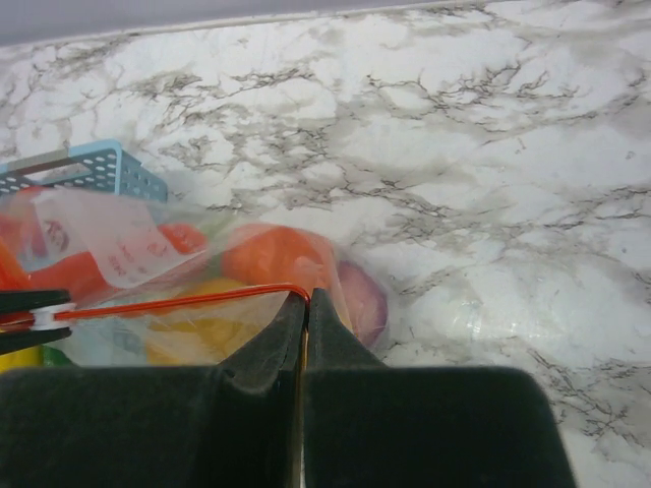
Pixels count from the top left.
the point at (470, 411) camera distance: 3.2 centimeters.
the point at (498, 241) depth: 35.3 centimeters.
camera-nearest of the point at (233, 366) and the point at (110, 174): The point at (233, 366).
camera depth of the point at (57, 160): 39.7 centimeters.
point-to-point distance the point at (366, 312)–the point at (57, 160): 34.2 centimeters.
the point at (575, 299) distance from lens: 32.7 centimeters.
camera range to the point at (366, 312): 35.2 centimeters.
